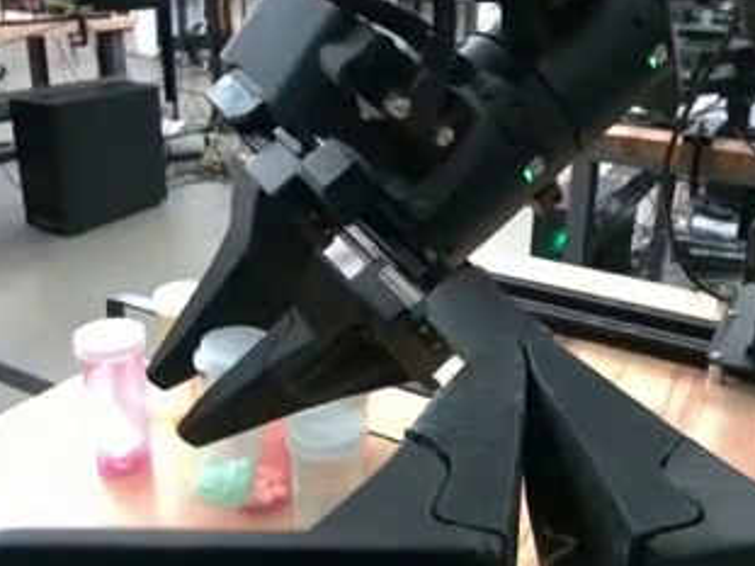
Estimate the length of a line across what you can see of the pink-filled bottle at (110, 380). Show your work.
Actual span ~ 6.6 cm
Edges: (108, 319), (115, 474)
Span in the image = sqrt((115 - 108)**2 + (474 - 319)**2) = 155 px
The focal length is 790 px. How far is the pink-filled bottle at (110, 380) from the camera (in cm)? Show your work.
Distance from the camera = focal length * actual span / span in the image = 790 * 6.6 / 155 = 33.6 cm
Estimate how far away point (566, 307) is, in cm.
83.2
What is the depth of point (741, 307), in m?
0.79
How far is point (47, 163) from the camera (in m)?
3.13
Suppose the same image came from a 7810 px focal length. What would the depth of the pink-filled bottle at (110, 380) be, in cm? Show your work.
Distance from the camera = focal length * actual span / span in the image = 7810 * 6.6 / 155 = 332.6 cm
